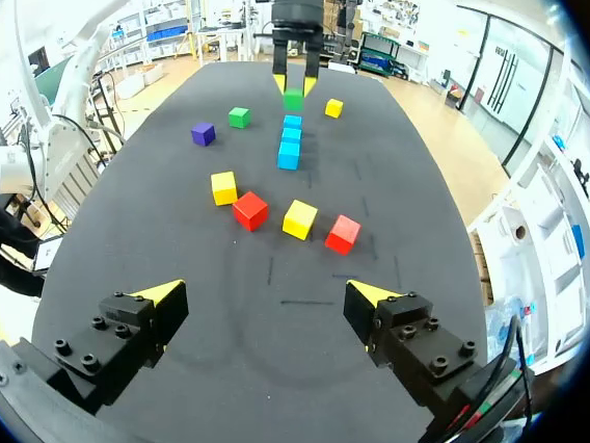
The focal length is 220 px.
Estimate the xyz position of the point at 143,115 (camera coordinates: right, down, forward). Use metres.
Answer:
(-1.555, -1.088, 1.685)

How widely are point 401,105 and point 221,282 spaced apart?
3.081 meters

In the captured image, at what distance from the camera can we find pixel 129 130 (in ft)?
5.057

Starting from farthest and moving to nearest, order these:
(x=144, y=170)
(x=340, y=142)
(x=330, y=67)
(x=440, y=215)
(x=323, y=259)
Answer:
(x=330, y=67)
(x=340, y=142)
(x=440, y=215)
(x=144, y=170)
(x=323, y=259)

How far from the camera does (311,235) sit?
10.73 inches

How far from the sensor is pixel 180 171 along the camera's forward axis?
0.307m

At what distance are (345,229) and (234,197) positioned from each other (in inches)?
5.65

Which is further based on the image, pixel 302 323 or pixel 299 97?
pixel 299 97

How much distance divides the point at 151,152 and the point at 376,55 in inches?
171.46

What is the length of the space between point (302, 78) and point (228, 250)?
1.922ft

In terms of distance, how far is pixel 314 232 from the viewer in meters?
0.276

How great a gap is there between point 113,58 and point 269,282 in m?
5.211

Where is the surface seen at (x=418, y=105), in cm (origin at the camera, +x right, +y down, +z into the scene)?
(187.3, -164.9, 253.7)

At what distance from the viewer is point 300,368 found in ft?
0.606

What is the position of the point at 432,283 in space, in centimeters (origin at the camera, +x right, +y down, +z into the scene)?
(19.2, 8.8, 25.2)

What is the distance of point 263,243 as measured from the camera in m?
0.258

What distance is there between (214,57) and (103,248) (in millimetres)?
3969

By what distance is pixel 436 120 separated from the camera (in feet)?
7.798

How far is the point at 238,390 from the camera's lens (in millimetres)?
163

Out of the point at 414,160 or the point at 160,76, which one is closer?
the point at 414,160

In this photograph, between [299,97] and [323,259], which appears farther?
[299,97]

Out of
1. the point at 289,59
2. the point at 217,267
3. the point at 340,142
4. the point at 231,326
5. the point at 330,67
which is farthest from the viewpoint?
the point at 289,59

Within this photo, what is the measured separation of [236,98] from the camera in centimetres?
45.7
